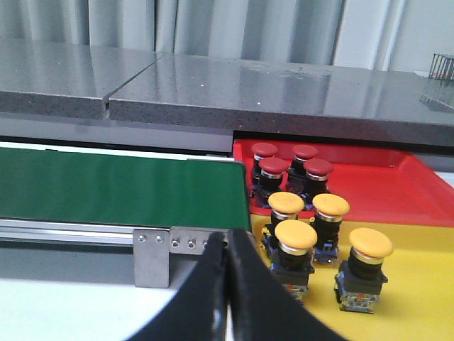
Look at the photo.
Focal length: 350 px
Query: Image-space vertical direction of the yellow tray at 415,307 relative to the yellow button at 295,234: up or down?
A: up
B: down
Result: B
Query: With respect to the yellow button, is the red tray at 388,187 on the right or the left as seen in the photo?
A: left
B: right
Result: B
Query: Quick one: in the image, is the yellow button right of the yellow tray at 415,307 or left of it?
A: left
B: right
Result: A
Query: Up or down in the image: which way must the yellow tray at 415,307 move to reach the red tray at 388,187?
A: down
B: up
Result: B
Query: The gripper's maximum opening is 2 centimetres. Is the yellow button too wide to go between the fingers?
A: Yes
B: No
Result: A
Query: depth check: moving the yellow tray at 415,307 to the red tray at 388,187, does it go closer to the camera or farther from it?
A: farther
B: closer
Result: A
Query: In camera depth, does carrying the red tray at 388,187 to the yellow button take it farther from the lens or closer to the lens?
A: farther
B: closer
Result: B
